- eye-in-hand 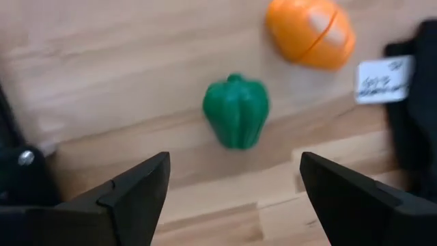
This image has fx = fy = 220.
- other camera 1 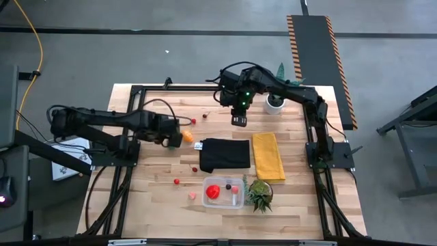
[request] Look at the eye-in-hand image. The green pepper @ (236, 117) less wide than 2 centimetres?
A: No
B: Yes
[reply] A
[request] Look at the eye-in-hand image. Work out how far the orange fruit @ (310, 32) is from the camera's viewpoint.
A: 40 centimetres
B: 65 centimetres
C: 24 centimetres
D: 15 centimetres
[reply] D
